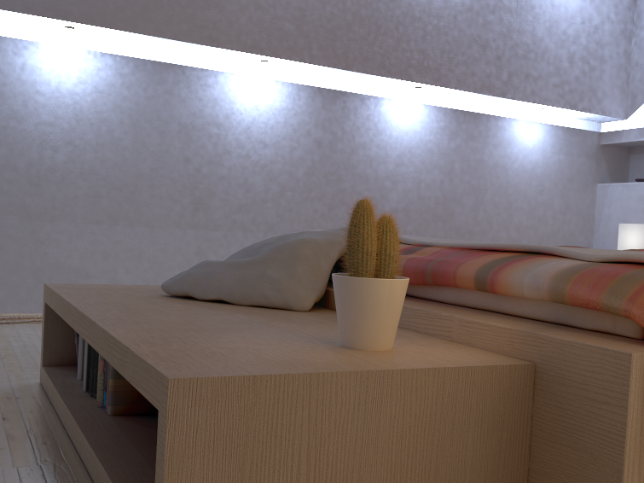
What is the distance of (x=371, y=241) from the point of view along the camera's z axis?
1.36 m

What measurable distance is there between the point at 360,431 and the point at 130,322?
0.62 meters

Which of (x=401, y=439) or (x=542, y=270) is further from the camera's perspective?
(x=542, y=270)

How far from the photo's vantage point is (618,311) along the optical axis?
4.10ft

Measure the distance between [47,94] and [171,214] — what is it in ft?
2.63

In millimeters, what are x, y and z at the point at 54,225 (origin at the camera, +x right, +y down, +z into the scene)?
(-1263, -73, 3656)

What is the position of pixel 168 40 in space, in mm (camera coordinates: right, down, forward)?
(-726, -952, 3659)

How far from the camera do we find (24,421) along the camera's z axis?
1907 mm

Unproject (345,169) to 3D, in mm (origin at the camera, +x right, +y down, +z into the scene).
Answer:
(132, -409, 4311)

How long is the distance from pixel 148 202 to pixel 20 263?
0.66m

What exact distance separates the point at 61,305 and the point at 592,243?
4076mm

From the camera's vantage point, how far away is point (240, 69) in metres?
4.02

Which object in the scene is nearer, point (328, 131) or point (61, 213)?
point (61, 213)

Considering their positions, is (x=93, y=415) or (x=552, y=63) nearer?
(x=93, y=415)

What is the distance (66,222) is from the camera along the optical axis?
3.68 metres

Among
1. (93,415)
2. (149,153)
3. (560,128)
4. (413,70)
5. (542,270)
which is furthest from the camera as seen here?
(560,128)

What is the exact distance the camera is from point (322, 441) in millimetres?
1124

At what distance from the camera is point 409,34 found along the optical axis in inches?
165

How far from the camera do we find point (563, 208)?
198 inches

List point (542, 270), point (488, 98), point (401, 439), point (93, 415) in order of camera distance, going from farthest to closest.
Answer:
1. point (488, 98)
2. point (93, 415)
3. point (542, 270)
4. point (401, 439)

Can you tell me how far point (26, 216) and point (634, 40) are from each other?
3.88 meters

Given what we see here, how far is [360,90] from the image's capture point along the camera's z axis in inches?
171

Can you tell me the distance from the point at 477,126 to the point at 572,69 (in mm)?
720
